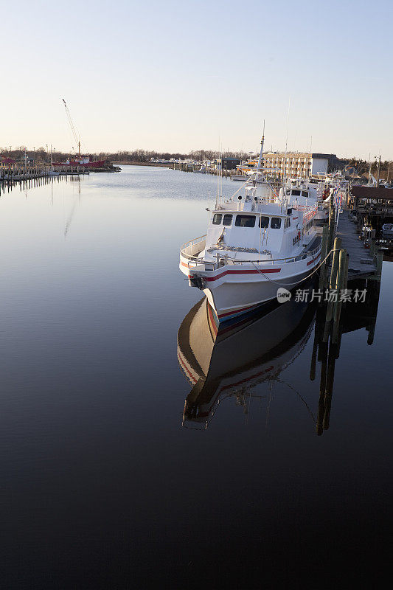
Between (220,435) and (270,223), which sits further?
(270,223)

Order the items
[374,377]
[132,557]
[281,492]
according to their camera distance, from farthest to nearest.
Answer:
[374,377], [281,492], [132,557]

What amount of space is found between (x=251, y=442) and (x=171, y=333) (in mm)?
9652

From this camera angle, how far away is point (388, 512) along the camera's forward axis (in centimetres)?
1184

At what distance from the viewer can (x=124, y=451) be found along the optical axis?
13.9m

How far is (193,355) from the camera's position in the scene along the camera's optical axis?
2112 centimetres

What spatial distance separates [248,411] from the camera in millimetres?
16656

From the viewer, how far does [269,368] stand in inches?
803

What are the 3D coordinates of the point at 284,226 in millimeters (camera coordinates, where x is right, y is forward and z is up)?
(4867, 27469, 3783)

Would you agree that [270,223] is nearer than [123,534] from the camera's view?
No

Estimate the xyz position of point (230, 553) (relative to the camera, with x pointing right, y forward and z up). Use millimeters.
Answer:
(720, 10508, -5483)

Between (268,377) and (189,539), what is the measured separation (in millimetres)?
9359

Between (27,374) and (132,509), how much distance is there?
8.65 metres

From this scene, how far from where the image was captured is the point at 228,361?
20.8m

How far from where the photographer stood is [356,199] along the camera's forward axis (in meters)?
74.2

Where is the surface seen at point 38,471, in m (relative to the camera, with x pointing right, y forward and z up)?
(-4.11, 12.91, -4.60)

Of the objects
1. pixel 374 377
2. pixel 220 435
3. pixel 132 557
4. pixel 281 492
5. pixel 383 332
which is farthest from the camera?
pixel 383 332

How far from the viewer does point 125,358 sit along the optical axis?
20156mm

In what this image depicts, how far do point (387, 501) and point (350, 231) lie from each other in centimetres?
3975

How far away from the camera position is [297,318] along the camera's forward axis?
1082 inches

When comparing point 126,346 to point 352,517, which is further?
point 126,346

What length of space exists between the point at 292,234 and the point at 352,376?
1211 cm

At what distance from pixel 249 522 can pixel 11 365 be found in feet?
38.3
